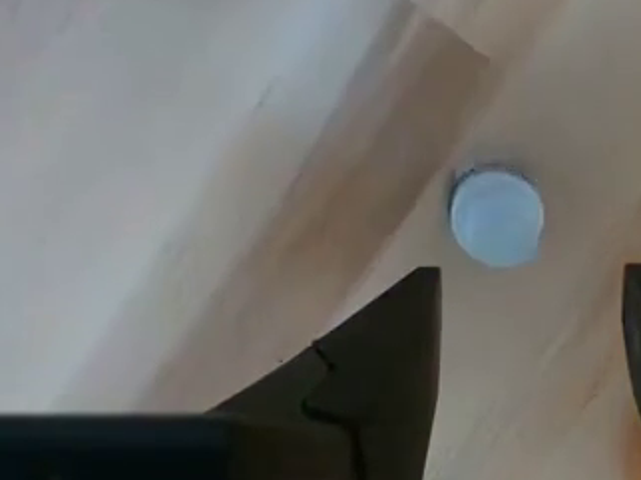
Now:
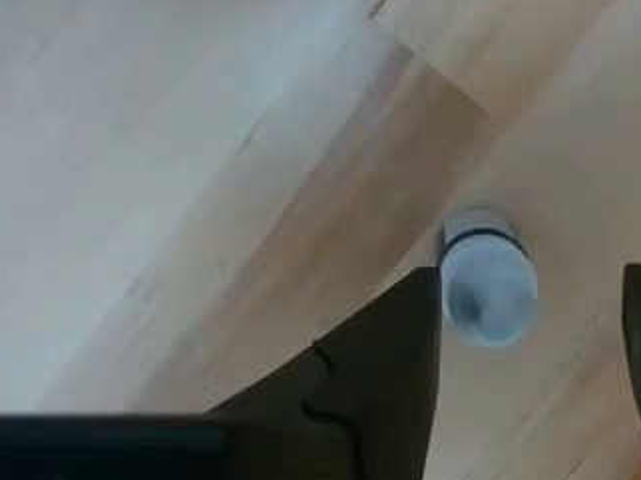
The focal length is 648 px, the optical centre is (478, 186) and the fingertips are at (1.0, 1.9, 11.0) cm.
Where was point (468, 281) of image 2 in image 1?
[479, 212]
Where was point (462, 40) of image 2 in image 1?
out of view
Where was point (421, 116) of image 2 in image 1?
[426, 67]
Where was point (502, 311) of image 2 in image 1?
[513, 236]
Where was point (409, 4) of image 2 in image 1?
out of view
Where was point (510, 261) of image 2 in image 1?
[517, 192]
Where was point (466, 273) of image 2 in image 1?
[476, 204]
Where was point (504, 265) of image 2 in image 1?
[511, 195]
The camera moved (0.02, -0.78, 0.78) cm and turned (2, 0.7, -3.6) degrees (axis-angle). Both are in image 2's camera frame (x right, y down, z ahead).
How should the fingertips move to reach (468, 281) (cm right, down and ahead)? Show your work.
In image 1: (479, 212)
Lens distortion: small
Corrected for the turn = (479, 212) rotated by (-2, -0.7, 3.6) degrees = (469, 234)
Parallax in y = 234 - 281 = -47 px
Pixels from centre = 234 - 186 = 48 px
Depth = (focal length · move down - pixels from centre · move ahead) / parallax = (648 · (-0.78) - 48 · 0.78) / (-47) = (-505.44 - 37.44) / (-47) = -542.88 / (-47) = 11.6 cm
Right of the camera = (x - centre x) · depth / focal length = (468 - 478) · 11.6 / 648 = -0.2 cm
Down from the camera = (y - centre y) · depth / focal length = (281 - 186) · 11.6 / 648 = 1.7 cm
Offset = (right, down, depth) - fingertips = (-0.2, 1.7, 11.6) - (1.0, 1.9, 11.0) = (-1.2, -0.2, 0.6) cm
Between the fingers? maybe
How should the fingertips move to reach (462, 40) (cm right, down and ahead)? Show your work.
In image 1: out of view, so can't triangulate
Estimated depth ≈ 14.1 cm
Right of the camera = (x - centre x) · depth / focal length = (462 - 478) · 14.1 / 648 = -0.3 cm
Down from the camera = (y - centre y) · depth / focal length = (40 - 186) · 14.1 / 648 = -3.2 cm
Offset = (right, down, depth) - fingertips = (-0.3, -3.2, 14.1) - (1.0, 1.9, 11.0) = (-1.3, -5.1, 3.1) cm
Between the fingers? no
